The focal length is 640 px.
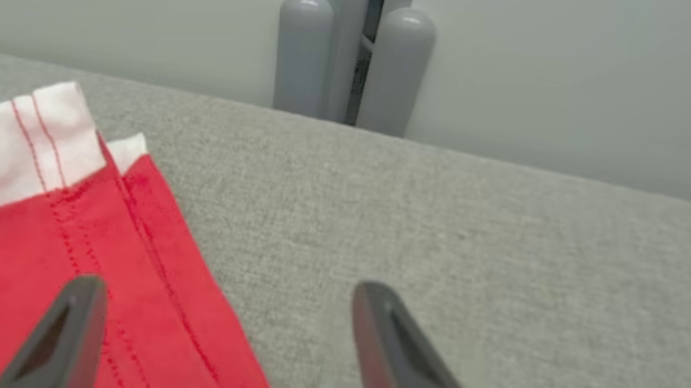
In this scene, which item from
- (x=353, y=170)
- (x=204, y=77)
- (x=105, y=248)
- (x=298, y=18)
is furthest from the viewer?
(x=204, y=77)

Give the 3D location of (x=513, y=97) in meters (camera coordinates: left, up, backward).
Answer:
(-0.117, 0.068, -0.485)

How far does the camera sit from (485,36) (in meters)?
0.455

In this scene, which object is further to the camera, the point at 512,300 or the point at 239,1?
the point at 239,1

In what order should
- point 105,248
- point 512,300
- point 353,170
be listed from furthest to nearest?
point 353,170 → point 512,300 → point 105,248

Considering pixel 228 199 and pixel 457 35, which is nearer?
pixel 228 199

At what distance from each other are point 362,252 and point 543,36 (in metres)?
0.326

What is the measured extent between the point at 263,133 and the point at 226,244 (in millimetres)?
54

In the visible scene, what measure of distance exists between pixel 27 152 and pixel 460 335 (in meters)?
0.113

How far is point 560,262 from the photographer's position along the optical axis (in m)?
0.178

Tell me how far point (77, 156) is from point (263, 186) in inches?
2.09

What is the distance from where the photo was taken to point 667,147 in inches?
19.22

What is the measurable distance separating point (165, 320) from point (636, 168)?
0.454 metres

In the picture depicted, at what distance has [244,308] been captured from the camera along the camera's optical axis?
0.146 meters

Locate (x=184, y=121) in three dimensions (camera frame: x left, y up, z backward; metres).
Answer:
(0.052, 0.024, -0.201)

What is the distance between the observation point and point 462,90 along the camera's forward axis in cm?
48.9

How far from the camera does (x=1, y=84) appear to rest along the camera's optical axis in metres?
0.204

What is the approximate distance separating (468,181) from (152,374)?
0.389 ft

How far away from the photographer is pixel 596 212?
20.2 centimetres

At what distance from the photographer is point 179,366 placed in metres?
0.122

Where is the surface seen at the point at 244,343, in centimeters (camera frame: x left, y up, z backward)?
(2.2, -3.3, -13.3)

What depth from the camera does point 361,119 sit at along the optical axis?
514mm

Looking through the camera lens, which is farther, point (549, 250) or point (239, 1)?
point (239, 1)
